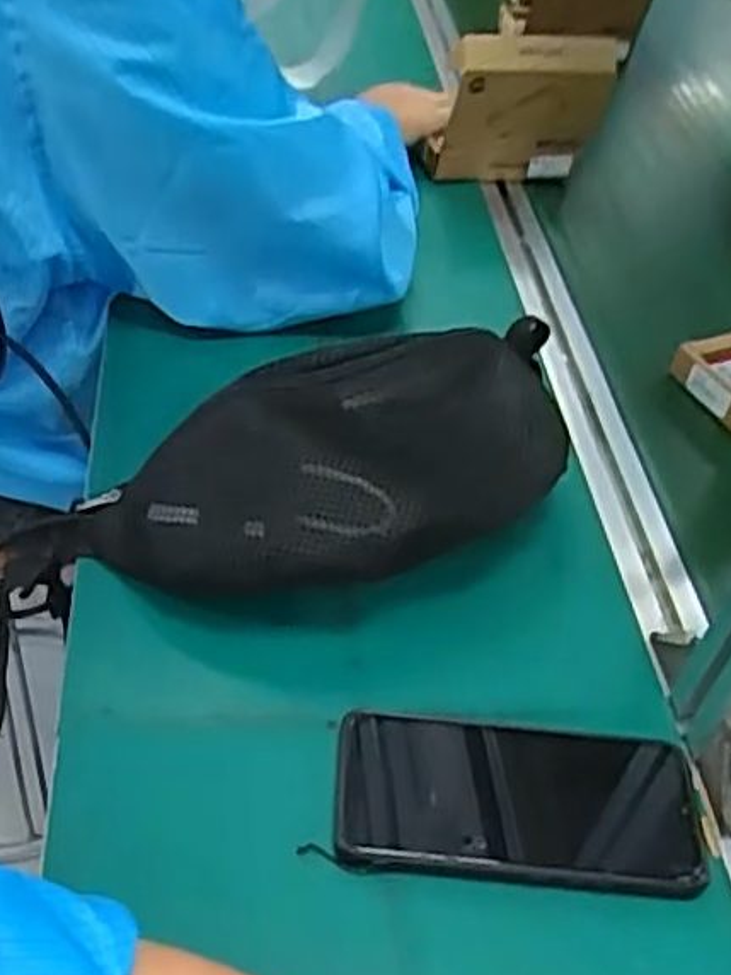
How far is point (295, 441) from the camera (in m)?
0.515
